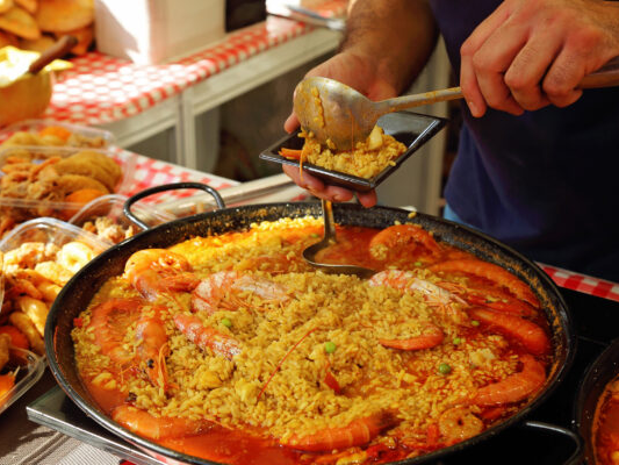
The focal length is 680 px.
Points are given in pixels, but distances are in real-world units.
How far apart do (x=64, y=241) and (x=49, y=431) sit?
2.39ft

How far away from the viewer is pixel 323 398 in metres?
1.33

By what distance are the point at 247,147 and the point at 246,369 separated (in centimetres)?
326

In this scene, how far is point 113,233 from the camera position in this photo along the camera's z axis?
2.06m

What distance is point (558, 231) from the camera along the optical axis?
7.76 ft

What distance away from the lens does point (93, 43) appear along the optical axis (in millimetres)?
3972

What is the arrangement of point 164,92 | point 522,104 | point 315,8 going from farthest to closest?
point 315,8 > point 164,92 > point 522,104

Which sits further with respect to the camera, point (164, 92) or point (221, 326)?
point (164, 92)

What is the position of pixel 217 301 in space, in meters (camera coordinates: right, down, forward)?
(-0.22, 0.17, 1.65)

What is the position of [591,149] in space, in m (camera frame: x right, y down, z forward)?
(0.90, -0.27, 2.19)

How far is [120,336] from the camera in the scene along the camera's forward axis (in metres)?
1.57

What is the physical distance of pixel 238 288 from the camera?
166 cm

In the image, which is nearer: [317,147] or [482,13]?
[317,147]

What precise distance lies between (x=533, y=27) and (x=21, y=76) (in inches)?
90.6

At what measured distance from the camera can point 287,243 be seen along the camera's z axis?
6.36 ft

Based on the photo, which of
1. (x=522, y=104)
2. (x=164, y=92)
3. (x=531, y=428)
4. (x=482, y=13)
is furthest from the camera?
(x=164, y=92)

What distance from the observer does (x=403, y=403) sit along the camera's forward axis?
135 cm

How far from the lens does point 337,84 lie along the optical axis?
1681mm

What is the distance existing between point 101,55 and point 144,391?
3011mm

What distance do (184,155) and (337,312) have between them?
7.99ft

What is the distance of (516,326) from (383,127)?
0.64 meters

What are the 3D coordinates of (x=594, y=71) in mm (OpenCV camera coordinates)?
(586, -331, 1413)

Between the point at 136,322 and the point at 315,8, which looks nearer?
the point at 136,322
